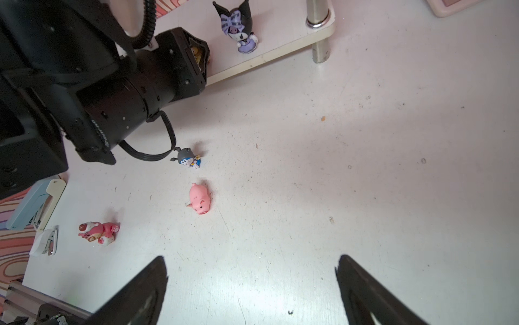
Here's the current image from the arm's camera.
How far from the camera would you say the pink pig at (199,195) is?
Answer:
30.7 cm
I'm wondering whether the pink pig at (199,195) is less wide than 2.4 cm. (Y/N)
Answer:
N
